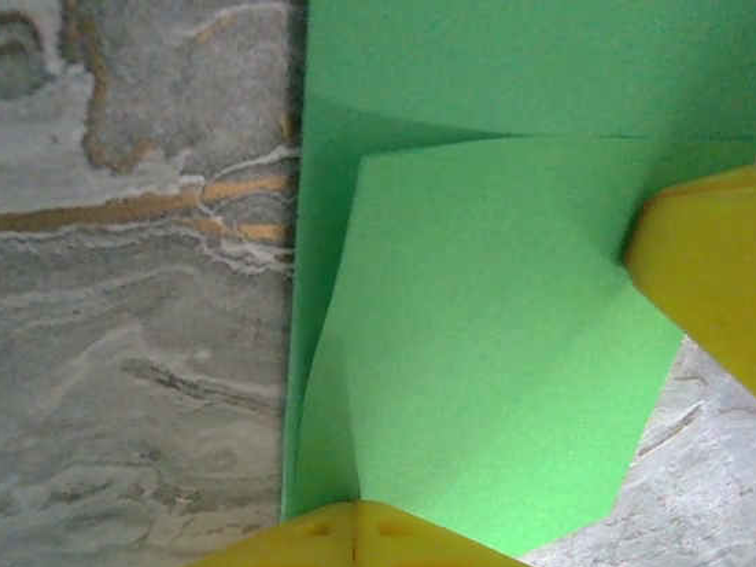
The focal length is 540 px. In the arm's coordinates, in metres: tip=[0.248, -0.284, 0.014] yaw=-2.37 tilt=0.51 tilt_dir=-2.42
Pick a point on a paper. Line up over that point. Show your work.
Paper: at (487, 343)
Spot straight below the gripper: (347, 528)
Offset right in the image ≈ 0.026 m
Offset up in the image ≈ 0.031 m
Image right, in the arm's axes = (cos(yaw), sin(yaw)) = (cos(-2.37), sin(-2.37)) = (-0.717, -0.697)
Image up, in the arm's axes = (-sin(yaw), cos(yaw)) = (0.697, -0.717)
Move = offset right * image right + offset up * image up = 0.026 * (-0.717, -0.697) + 0.031 * (0.697, -0.717) = (0.003, -0.040) m
Goal = tip + move = (0.248, -0.284) + (0.003, -0.040) = (0.251, -0.324) m
Distance to move = sqrt(0.003^2 + (-0.040)^2) = 0.040 m
Lined up to begin with (within 0.02 m)? 0.040 >= 0.02, so no
